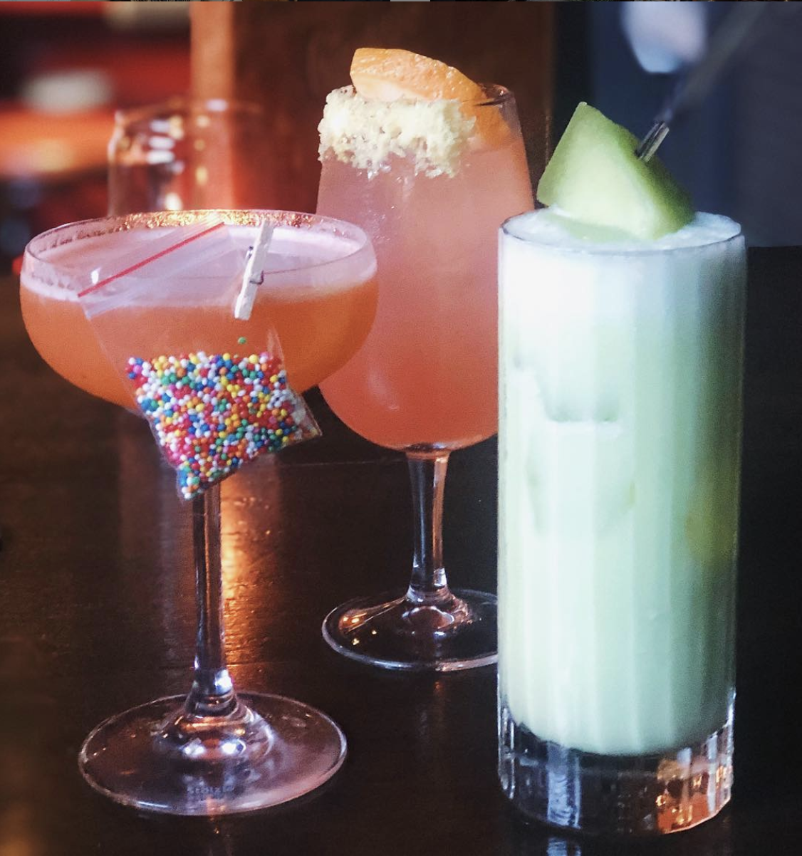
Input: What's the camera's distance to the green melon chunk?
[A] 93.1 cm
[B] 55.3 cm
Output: B
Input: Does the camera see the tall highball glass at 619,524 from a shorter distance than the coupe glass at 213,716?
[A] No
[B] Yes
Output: B
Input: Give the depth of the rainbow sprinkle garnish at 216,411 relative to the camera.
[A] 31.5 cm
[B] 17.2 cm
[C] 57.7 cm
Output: C
